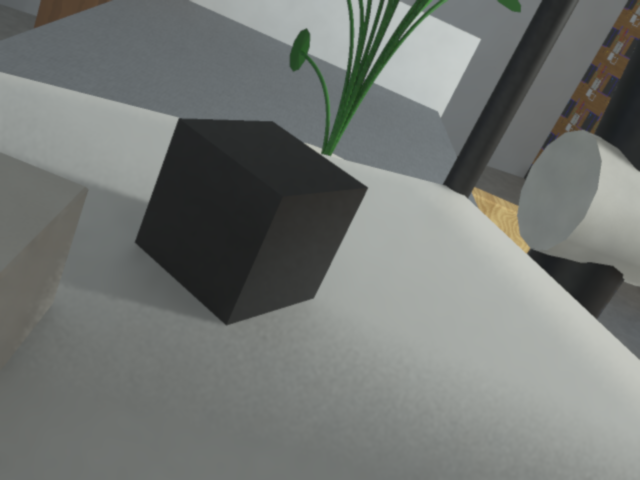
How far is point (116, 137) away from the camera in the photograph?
313 millimetres

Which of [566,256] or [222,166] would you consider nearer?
[222,166]

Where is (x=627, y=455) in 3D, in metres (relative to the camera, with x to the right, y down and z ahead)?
(0.110, 0.077, 0.256)

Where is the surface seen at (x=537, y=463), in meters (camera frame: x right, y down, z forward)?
(0.069, 0.071, 0.228)

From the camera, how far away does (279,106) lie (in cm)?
111.9

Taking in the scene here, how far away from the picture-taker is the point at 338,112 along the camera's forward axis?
631 mm

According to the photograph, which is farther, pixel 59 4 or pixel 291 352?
pixel 59 4

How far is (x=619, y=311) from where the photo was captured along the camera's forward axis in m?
3.07

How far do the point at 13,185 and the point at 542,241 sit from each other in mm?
452

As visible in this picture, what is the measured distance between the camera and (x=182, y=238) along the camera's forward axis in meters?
0.23

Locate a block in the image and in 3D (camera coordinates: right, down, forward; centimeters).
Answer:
[246,216], at (-2.2, -0.7, 21.3)

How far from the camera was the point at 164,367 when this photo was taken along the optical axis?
194 millimetres

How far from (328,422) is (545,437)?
0.09 m

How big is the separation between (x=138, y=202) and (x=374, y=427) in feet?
0.41

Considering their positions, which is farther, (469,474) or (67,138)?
(67,138)

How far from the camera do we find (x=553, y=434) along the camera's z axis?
24.8 centimetres

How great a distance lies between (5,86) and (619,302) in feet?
10.62

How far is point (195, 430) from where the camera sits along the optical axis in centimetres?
17.8
